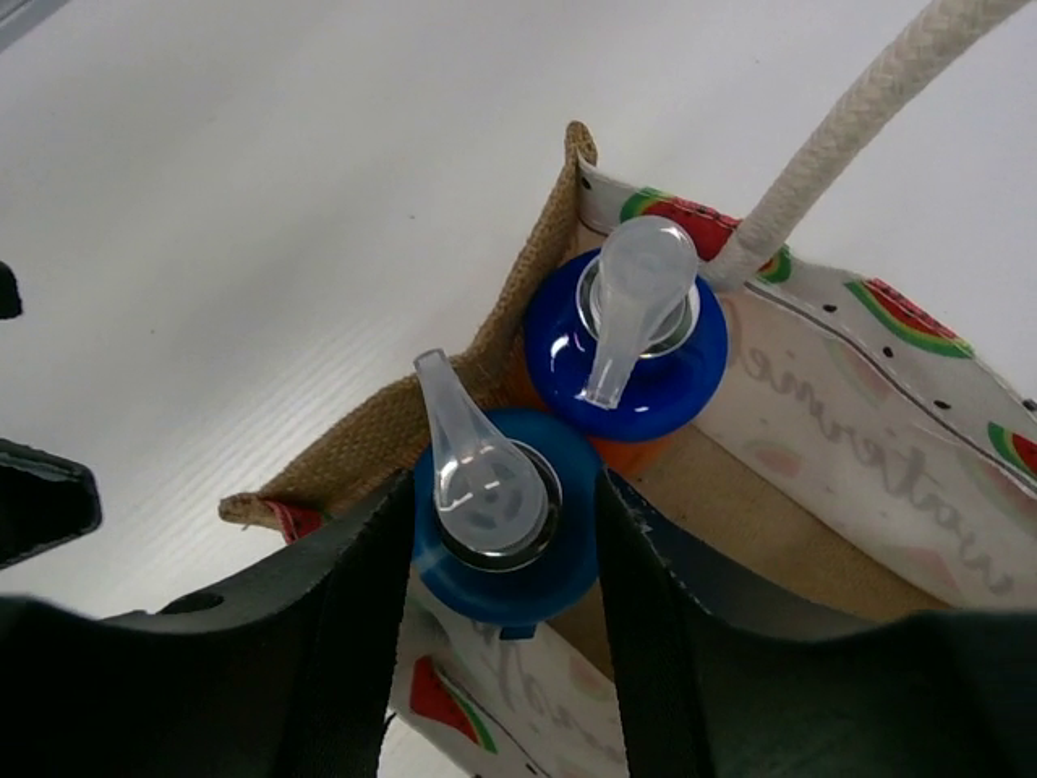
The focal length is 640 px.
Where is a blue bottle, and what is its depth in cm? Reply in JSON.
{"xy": [486, 495], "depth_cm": 11.6}
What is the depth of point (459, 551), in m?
0.134
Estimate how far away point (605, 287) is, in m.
0.127
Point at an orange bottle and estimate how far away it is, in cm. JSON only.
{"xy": [624, 373], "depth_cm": 12.4}
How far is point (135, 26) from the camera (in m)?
0.381
